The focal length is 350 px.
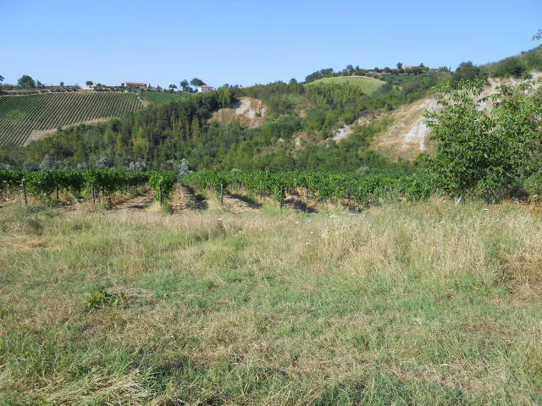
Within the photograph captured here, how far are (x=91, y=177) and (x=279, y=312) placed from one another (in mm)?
14050

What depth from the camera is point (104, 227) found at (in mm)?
7340

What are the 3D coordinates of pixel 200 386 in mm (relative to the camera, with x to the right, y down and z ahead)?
(-427, 1107, 2088)

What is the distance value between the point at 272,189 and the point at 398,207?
439 inches

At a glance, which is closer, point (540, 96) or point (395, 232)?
point (395, 232)

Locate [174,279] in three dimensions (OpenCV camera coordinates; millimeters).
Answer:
(-1266, 1001, 4516)

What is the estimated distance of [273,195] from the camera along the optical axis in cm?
2009

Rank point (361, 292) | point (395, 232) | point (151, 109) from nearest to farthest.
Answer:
point (361, 292), point (395, 232), point (151, 109)

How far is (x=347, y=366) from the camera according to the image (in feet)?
7.82

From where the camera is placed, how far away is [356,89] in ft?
262

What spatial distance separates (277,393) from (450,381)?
3.68ft

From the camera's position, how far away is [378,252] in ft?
15.1

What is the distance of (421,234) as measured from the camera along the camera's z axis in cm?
489

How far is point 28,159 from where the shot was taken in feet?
160

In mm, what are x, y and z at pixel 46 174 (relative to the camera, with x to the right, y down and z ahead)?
(-9700, -1224, 14922)

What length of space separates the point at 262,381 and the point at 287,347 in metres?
0.53

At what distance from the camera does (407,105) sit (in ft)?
184

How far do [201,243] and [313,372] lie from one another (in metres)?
4.24

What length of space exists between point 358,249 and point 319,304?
163cm

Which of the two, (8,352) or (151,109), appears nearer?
(8,352)

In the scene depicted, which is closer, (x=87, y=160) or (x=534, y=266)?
(x=534, y=266)

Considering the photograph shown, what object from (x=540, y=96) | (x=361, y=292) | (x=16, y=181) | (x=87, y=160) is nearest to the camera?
(x=361, y=292)

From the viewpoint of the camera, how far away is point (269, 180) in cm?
2025
